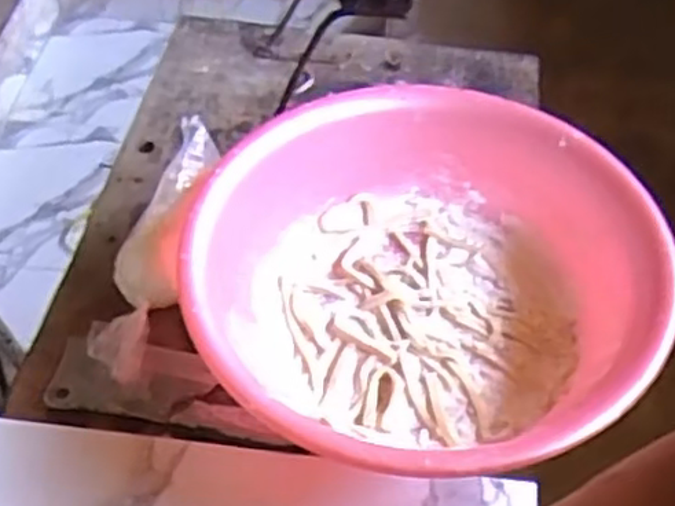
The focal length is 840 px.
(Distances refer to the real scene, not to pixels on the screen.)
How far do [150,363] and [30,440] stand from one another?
12.1cm

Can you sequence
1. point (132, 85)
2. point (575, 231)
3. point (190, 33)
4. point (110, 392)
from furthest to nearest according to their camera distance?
1. point (132, 85)
2. point (190, 33)
3. point (575, 231)
4. point (110, 392)

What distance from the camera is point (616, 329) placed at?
720 mm

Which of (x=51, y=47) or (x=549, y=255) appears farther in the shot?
(x=51, y=47)

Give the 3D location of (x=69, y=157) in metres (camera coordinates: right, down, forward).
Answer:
(-0.691, -0.247, 2.197)

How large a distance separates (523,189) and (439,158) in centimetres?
9.3

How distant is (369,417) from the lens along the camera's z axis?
733 mm

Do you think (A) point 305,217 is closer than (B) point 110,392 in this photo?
No

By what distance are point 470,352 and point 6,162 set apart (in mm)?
1711

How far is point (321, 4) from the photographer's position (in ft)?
8.073

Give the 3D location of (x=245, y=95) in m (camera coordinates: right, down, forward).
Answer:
(-0.113, -0.193, 1.038)

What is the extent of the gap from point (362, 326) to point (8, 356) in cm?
82.6

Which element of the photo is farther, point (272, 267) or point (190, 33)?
point (190, 33)

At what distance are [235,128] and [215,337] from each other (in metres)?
0.398

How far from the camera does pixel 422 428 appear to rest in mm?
731

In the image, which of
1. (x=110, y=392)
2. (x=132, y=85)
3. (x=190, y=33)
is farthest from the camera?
(x=132, y=85)

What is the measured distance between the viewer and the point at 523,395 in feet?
2.465

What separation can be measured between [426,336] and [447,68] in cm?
44.4

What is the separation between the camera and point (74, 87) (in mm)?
2372

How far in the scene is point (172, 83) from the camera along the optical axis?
105.8 centimetres

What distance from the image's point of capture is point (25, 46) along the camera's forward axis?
2324 mm

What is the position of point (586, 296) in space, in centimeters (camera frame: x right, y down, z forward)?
(23.7, 4.1, 79.5)

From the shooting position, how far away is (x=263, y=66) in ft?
3.528
